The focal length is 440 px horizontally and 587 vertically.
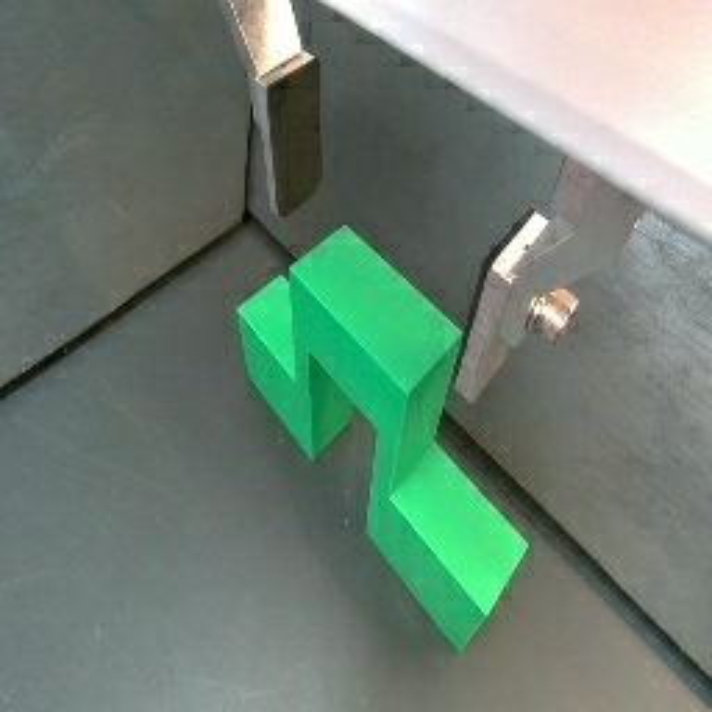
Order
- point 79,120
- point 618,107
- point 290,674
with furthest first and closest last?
1. point 79,120
2. point 290,674
3. point 618,107

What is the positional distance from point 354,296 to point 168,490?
13.7 centimetres

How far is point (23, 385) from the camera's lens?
10.10 inches

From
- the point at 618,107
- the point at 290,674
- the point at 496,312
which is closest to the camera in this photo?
the point at 618,107

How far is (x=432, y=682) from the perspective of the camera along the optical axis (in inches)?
7.52

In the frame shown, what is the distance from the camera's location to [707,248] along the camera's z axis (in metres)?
0.195

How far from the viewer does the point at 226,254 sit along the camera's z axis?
319 mm

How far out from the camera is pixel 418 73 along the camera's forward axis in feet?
0.841

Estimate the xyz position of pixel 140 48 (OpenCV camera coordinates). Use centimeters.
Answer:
(-13.6, -15.3, 28.2)

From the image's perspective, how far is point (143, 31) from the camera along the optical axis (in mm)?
283

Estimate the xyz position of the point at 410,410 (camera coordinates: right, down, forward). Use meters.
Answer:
(0.022, 0.013, 0.151)

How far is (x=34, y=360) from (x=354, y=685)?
0.748 ft

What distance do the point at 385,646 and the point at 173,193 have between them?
251mm

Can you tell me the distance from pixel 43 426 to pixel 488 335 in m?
0.246

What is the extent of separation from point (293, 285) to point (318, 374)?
4.2 centimetres

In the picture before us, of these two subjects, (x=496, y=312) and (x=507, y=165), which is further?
(x=507, y=165)

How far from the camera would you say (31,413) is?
0.248 meters

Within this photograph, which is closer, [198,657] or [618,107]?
[618,107]

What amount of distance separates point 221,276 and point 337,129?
11.1 cm

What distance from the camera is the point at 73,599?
0.201m

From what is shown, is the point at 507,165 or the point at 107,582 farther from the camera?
the point at 507,165

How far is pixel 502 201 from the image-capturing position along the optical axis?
0.238m

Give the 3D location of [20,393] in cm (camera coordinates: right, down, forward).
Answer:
(-19.3, 1.5, 25.4)
